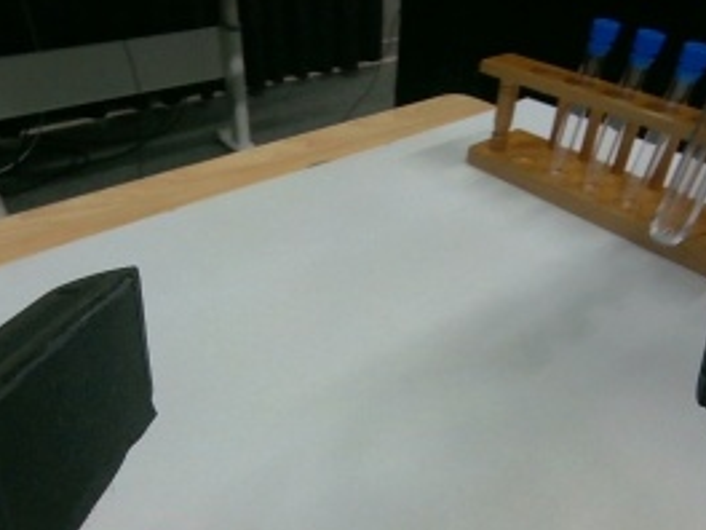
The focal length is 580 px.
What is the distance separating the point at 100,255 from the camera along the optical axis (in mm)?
366

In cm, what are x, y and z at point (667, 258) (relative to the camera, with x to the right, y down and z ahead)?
(20.8, -0.4, 37.6)

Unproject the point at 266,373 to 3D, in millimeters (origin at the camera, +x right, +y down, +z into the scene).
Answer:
(-43, 54, 288)

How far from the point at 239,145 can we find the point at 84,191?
48.8 centimetres

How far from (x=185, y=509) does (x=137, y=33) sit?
197.2 cm

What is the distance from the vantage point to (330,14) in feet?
7.977

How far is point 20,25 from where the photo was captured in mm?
1653

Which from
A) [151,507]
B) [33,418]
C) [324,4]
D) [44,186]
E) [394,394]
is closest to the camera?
[33,418]

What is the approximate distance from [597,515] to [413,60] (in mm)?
1420

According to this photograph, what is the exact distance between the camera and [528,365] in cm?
29.5

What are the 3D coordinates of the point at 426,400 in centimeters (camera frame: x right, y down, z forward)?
(3.5, 6.4, 27.6)

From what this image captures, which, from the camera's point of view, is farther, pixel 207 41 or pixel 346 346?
pixel 207 41

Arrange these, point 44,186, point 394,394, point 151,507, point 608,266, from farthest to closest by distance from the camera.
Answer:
point 44,186 → point 608,266 → point 394,394 → point 151,507

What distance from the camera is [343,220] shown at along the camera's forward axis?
406mm

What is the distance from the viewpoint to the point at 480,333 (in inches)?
12.35

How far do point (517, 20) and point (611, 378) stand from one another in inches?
42.12

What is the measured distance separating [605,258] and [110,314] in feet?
1.167

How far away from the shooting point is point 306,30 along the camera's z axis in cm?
239.7

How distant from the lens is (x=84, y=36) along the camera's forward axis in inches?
70.45

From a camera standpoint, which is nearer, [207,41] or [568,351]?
[568,351]

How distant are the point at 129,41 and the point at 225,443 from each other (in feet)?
5.307

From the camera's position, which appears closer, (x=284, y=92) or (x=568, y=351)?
(x=568, y=351)

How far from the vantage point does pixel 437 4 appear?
1361mm
